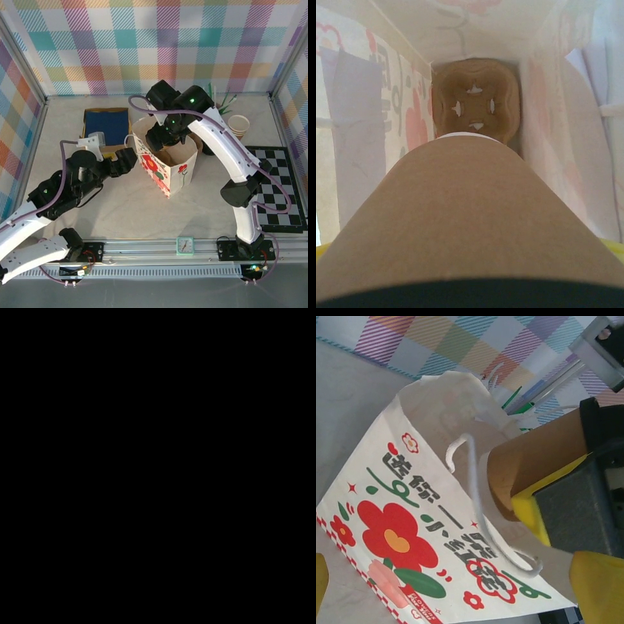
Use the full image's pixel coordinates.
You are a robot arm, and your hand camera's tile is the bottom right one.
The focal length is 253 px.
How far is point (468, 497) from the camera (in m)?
0.177
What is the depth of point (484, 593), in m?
0.223
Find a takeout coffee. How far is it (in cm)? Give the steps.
Pixel: (533, 464)
Edge pixels: (491, 490), (586, 446)
Span in the image = √((586 − 491)² + (490 − 446)²) = 105 px
Physical span ≈ 7.3 cm
Depth = focal length × physical span ÷ span in the image = 253 × 7.3 ÷ 105 = 17.6 cm
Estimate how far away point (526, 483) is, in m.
0.176
